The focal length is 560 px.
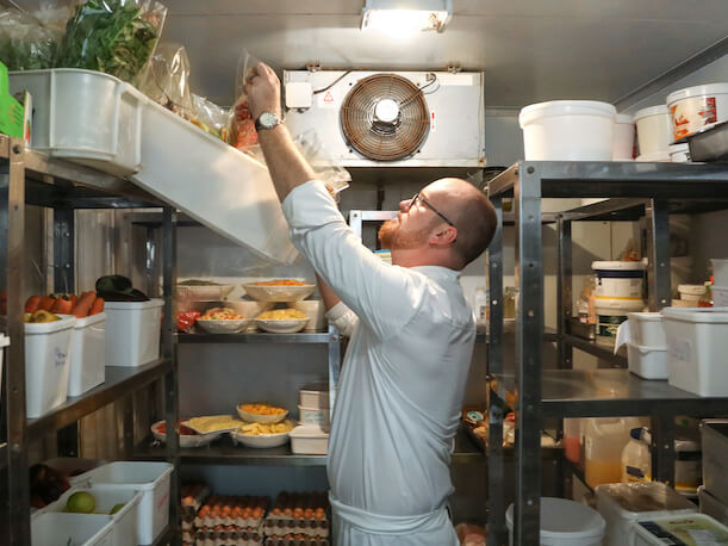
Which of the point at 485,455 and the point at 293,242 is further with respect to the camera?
the point at 485,455

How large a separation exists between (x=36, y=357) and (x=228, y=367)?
2.05 meters

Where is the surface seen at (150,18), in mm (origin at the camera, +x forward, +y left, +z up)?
(1393, 537, 641)

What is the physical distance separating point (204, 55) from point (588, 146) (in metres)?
1.63

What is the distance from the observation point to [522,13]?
2.01 m

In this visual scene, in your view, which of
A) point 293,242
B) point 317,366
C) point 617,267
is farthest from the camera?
point 317,366

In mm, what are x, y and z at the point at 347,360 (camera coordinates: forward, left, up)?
(1775, 54, -279)

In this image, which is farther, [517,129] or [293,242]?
[517,129]

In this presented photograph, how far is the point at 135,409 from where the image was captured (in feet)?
9.81

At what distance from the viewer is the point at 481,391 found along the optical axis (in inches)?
130

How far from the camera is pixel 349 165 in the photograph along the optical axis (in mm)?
2562

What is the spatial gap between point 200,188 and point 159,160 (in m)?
0.13

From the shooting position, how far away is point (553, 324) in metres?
3.37

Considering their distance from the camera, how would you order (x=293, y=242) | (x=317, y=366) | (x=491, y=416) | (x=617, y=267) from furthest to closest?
1. (x=317, y=366)
2. (x=617, y=267)
3. (x=491, y=416)
4. (x=293, y=242)

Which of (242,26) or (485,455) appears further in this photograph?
(485,455)

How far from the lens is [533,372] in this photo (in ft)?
4.93

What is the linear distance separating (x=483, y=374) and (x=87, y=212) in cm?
230

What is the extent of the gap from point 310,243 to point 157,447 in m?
1.95

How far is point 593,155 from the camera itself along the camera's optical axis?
5.18 feet

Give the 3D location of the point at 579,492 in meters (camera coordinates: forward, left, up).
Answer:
(3.01, -1.16, -1.18)

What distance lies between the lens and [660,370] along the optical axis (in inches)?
69.7

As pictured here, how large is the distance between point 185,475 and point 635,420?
7.85ft

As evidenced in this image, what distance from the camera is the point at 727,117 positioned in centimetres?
166
